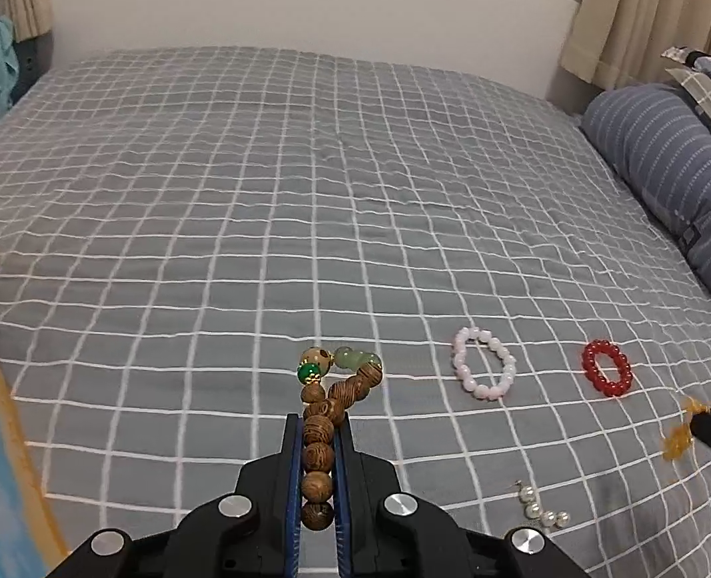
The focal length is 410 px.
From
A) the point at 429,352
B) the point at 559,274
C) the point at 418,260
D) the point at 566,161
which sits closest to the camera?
the point at 429,352

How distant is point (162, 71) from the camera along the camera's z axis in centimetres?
76.1

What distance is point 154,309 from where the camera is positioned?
32.5cm

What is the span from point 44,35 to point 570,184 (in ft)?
4.514

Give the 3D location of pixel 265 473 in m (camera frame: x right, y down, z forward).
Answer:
(-0.020, 0.041, 0.084)

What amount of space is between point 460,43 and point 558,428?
1.039 meters

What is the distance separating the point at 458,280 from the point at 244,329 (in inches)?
9.29

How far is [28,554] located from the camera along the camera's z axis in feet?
0.350

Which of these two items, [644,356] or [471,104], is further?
[471,104]

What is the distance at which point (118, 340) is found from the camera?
290 mm

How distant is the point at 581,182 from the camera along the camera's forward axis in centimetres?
79.3

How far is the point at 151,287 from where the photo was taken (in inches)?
13.61

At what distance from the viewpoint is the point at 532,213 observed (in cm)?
62.2

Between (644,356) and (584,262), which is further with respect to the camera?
(584,262)

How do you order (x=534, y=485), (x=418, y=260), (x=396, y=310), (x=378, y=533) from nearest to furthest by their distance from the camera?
(x=378, y=533) → (x=534, y=485) → (x=396, y=310) → (x=418, y=260)

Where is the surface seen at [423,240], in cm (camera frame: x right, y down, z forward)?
(8.1, -5.9, 48.4)

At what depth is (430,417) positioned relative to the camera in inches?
11.54

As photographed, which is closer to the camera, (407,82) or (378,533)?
(378,533)

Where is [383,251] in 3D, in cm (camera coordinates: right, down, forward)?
(3.1, -4.2, 45.0)

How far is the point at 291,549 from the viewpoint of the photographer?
62 millimetres

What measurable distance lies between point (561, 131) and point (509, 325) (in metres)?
0.822

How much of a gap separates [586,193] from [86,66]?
1.196 meters

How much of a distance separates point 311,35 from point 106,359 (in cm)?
96.1
